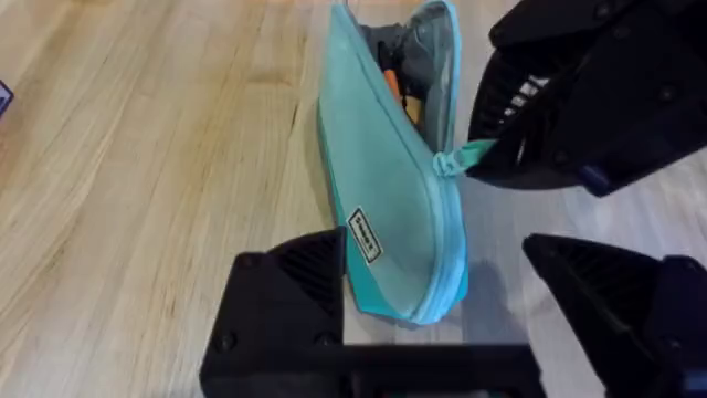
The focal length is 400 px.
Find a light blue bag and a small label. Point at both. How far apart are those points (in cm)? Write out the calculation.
Light blue bag: at (393, 164), depth ~ 22.5 cm
Small label: at (359, 226), depth ~ 25.3 cm
Offset in the image plane ~ 4.1 cm
Depth offset = 25.3 - 22.5 = 2.8 cm
Distance = sqrt(offset in the image plane**2 + depth offset**2) = sqrt(4.1**2 + 2.8**2) = 5.0 cm
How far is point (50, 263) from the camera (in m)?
0.269
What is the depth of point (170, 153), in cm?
31.5
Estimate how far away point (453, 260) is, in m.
0.208
